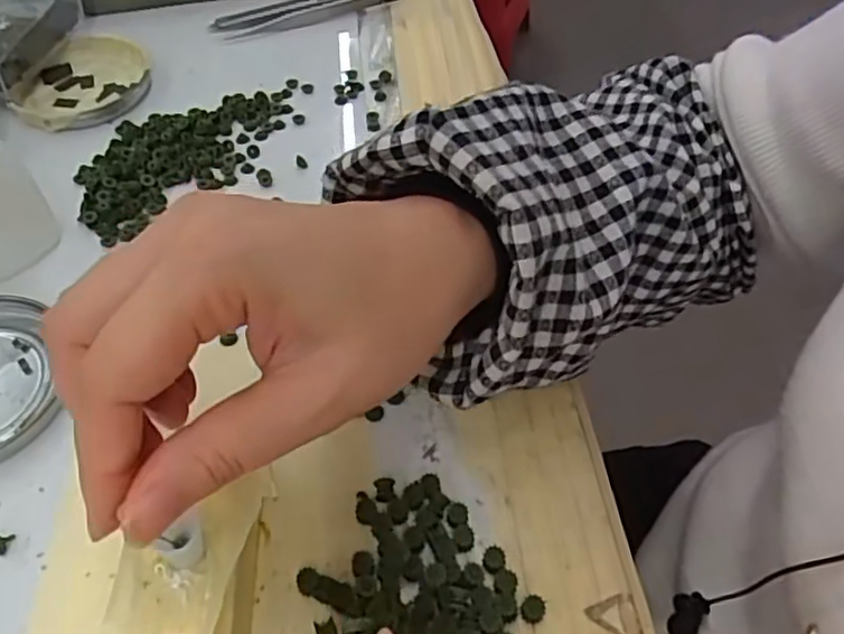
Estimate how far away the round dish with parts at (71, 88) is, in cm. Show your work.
Edge pixels: (8, 92), (147, 92)
Actual size ≈ 8.1 cm
Size in pixels = 147 − 8 = 139 px
Focal length ≈ 710 px
Depth = focal length × actual size / size in pixels = 710 × 8.1 / 139 = 41.4 cm
